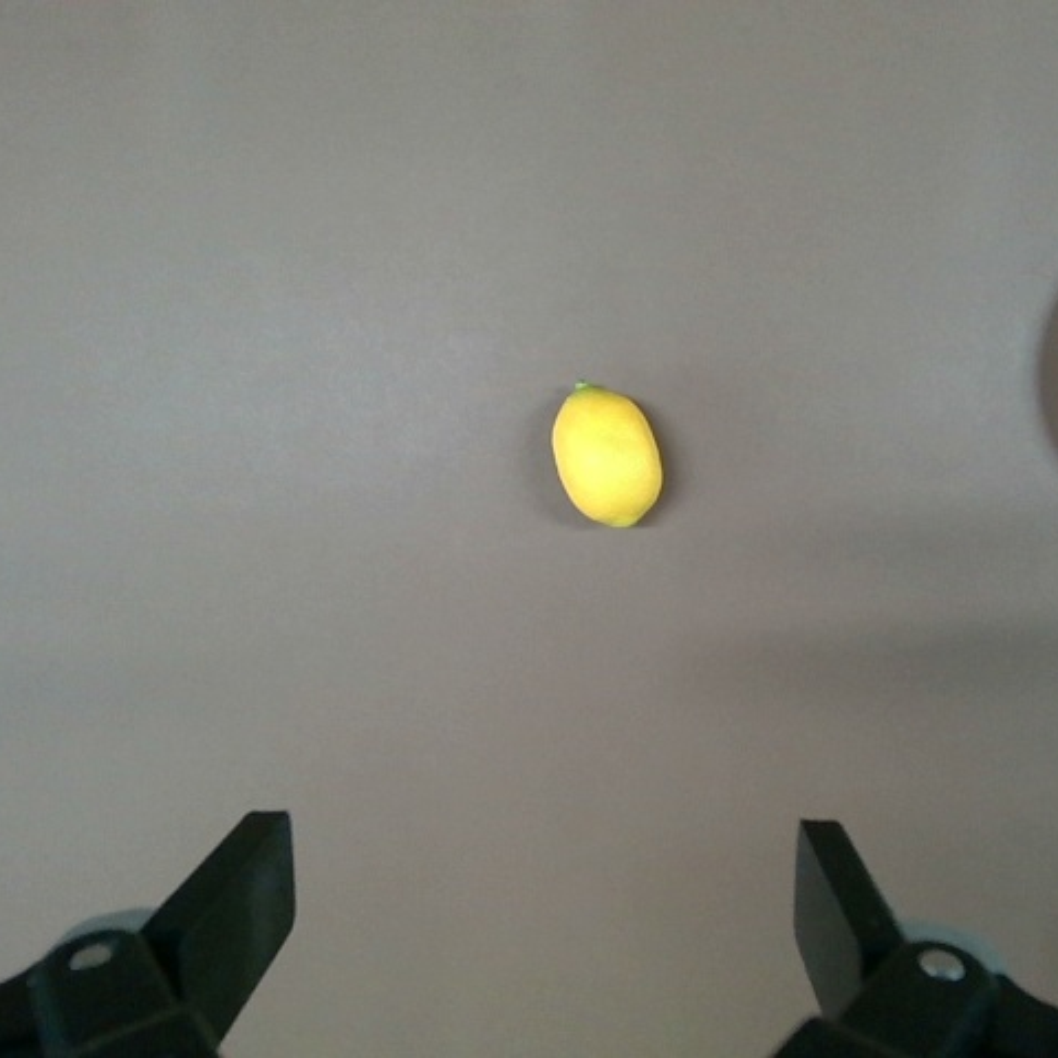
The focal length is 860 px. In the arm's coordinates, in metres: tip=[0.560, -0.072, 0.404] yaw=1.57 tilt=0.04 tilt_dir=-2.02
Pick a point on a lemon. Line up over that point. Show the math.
Lemon: at (605, 446)
Where the gripper would land: (607, 588)
Error right in the picture ≈ 0.003 m
Error up in the picture ≈ 0.091 m
Picture right, in the arm's axes = (cos(yaw), sin(yaw)) = (cos(1.57), sin(1.57)) = (0.001, 1.000)
Picture up, in the arm's axes = (-sin(yaw), cos(yaw)) = (-1.000, 0.001)
Move = error right · picture right + error up · picture up = 0.003 · (0.001, 1.000) + 0.091 · (-1.000, 0.001) = (-0.091, 0.003) m
New position = tip + move = (0.560, -0.072) + (-0.091, 0.003) = (0.469, -0.069) m
Length of the move = √((-0.091)² + 0.003²) = 0.091 m
Lined up to begin with (within 0.02 m)? 0.091 ≥ 0.02, so no
